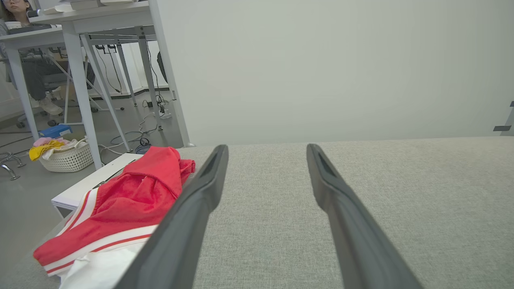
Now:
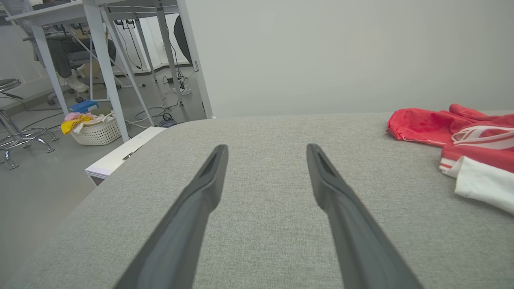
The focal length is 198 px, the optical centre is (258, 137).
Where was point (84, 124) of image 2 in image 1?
[54, 150]
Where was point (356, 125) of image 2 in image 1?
hidden
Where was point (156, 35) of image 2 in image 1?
[137, 59]
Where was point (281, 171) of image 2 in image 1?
[249, 203]
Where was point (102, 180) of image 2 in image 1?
[70, 211]
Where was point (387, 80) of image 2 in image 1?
[353, 110]
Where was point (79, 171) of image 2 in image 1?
[45, 201]
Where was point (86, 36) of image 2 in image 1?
[64, 59]
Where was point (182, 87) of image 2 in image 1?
[162, 111]
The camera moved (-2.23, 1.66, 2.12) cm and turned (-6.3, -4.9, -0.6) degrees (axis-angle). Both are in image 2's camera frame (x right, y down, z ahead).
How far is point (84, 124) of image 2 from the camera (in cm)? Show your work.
In image 1: (54, 150)
Lens distortion: too large to triangulate
Depth ~ 110.4 cm
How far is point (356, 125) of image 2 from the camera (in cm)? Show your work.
In image 1: hidden, so can't triangulate
Depth ~ 38.7 cm
